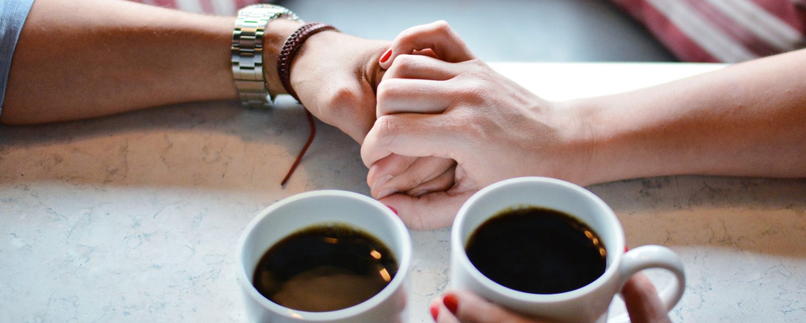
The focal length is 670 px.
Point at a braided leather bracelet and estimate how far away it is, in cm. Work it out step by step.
Pixel: (285, 77)
Endpoints: (283, 186), (300, 27)
Size in the image = √((300 − 283)² + (186 − 27)²) = 160 px
Physical size ≈ 10.6 cm
Distance from the camera = focal length × physical size / size in the image = 670 × 10.6 / 160 = 44.4 cm
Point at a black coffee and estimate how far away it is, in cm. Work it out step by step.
Pixel: (325, 268)
Endpoints: (252, 279), (396, 261)
Size in the image = √((396 − 252)² + (279 − 261)²) = 145 px
Physical size ≈ 6.2 cm
Distance from the camera = focal length × physical size / size in the image = 670 × 6.2 / 145 = 28.6 cm
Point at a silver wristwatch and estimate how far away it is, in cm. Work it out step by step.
Pixel: (253, 51)
Endpoints: (247, 106), (259, 4)
Size in the image = √((259 − 247)² + (106 − 4)²) = 103 px
Physical size ≈ 6.9 cm
Distance from the camera = focal length × physical size / size in the image = 670 × 6.9 / 103 = 44.9 cm
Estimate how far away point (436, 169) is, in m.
0.396
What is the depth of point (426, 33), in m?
0.411
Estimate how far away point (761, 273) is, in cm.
35.2
